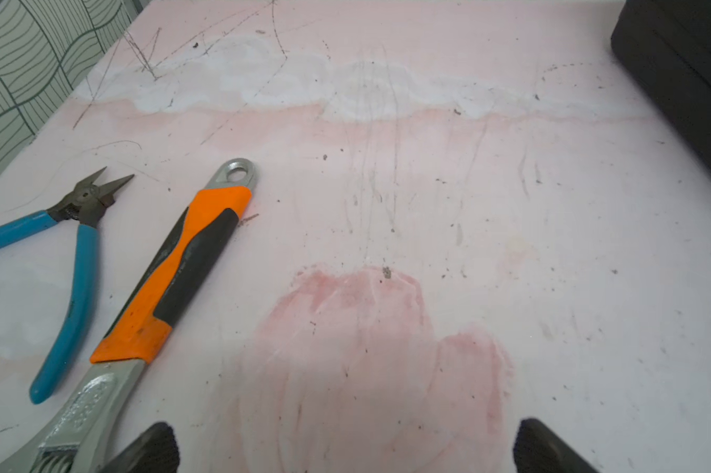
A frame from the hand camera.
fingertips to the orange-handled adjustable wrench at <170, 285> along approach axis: 74 mm
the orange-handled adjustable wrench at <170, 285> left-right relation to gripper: left
